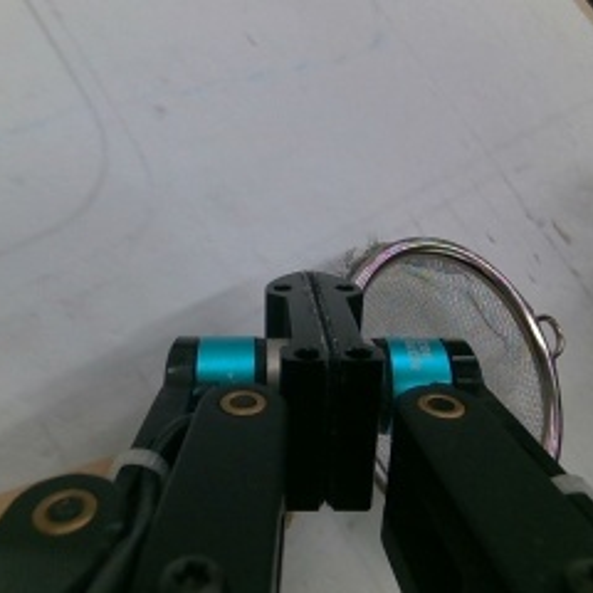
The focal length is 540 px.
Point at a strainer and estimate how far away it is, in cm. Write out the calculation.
Position in the image: (441, 295)
Edges: (359, 256), (557, 382)
Size in the image = √((557 - 359)² + (382 - 256)²) = 235 px
Real size ≈ 6.2 cm
Distance = focal length × real size / size in the image = 540 × 6.2 / 235 = 14.2 cm
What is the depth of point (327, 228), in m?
0.143
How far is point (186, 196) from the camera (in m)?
0.126
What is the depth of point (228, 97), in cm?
14.5
